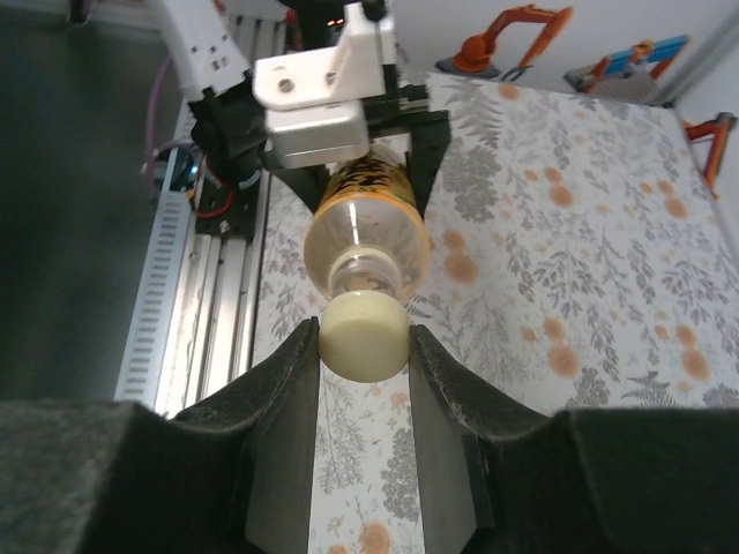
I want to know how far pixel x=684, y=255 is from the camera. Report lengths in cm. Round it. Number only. 68
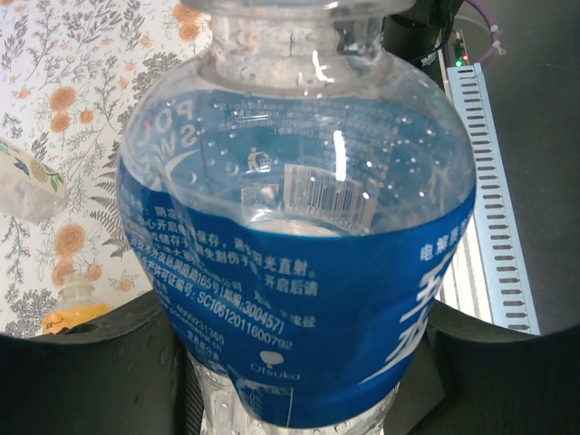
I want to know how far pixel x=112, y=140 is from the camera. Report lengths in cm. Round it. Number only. 46
